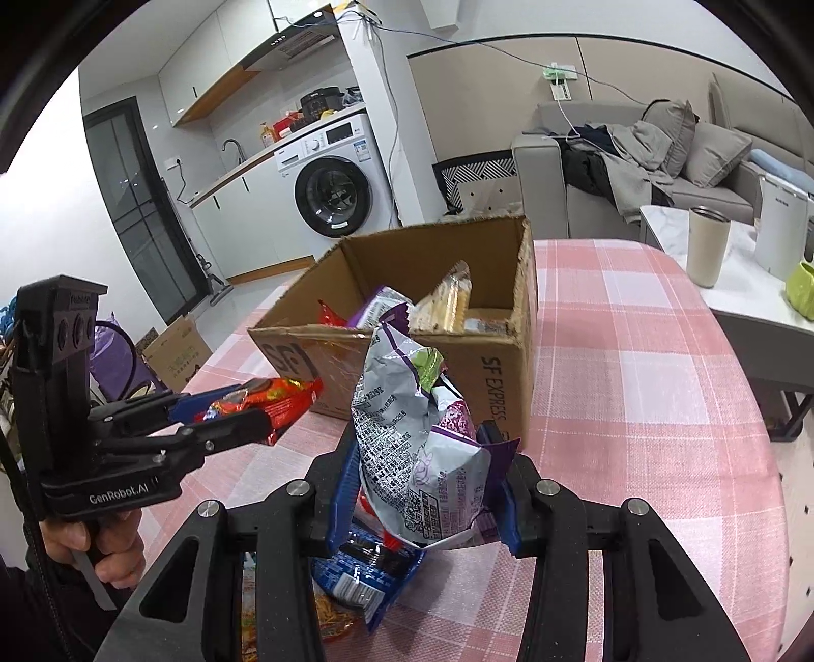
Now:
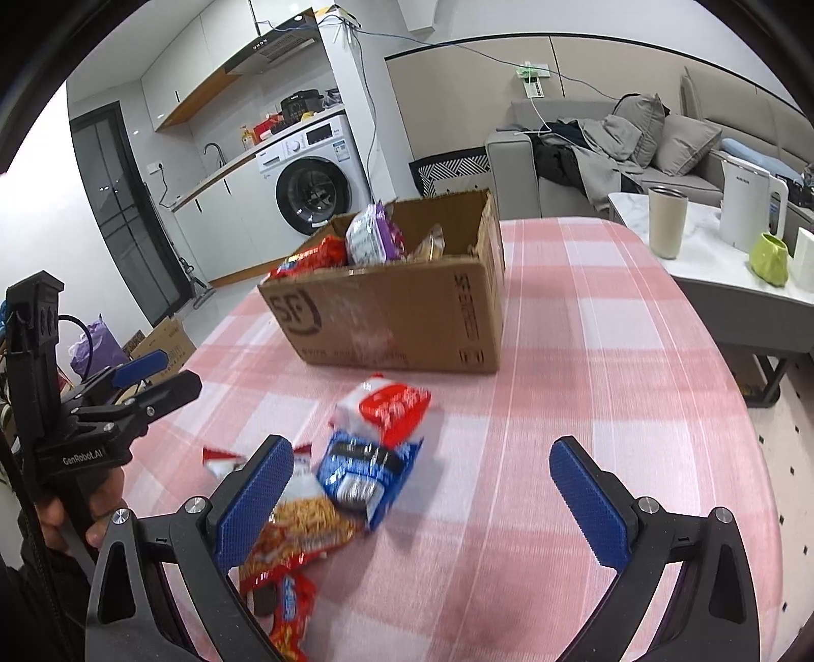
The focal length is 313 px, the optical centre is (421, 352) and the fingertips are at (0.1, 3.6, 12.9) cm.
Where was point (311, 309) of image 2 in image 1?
[307, 365]
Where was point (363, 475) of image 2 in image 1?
[362, 576]
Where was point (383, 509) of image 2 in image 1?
[383, 611]
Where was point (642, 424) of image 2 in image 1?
[676, 524]
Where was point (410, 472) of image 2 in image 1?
[413, 576]
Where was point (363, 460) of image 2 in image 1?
[363, 560]
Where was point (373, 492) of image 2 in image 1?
[372, 597]
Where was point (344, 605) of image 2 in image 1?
out of view
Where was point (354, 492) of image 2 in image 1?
[350, 594]
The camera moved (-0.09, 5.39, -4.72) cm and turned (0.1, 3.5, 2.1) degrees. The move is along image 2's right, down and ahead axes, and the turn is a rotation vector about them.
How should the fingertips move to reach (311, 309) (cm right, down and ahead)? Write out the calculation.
Same point in image 1: (307, 365)
Lens distortion: small
Corrected for the turn = (307, 365) rotated by (-0.1, -3.5, -2.1) degrees = (285, 371)
Disparity in y = 371 - 309 = 62 px
Pixels from centre = 371 - 352 = 19 px
Depth = (focal length · move down - pixels from centre · move ahead) / disparity = (313 · 5.39 - 19 · (-4.72)) / 62 = (1687.07 - (-89.68)) / 62 = 1776.75 / 62 = 28.7 cm
Right of the camera ≈ -10.7 cm
Down from the camera ≈ -4.1 cm
From the fingertips = (right, down, depth) - fingertips = (-10.7, -4.1, 28.7) - (0.1, 3.6, 12.9) = (-10.8, -7.7, 15.8) cm
Is that point where the fingertips would close? no
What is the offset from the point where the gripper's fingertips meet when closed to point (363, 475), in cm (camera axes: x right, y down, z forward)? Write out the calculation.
Same point in image 1: (362, 576)
Lens distortion: too large to triangulate
Depth by eye ≈ 19.2 cm
Right of the camera ≈ -3.8 cm
Down from the camera ≈ 8.0 cm
From the fingertips = (right, down, depth) - fingertips = (-3.8, 8.0, 19.2) - (0.1, 3.6, 12.9) = (-3.9, 4.4, 6.3) cm
Is that point where the fingertips would close? no
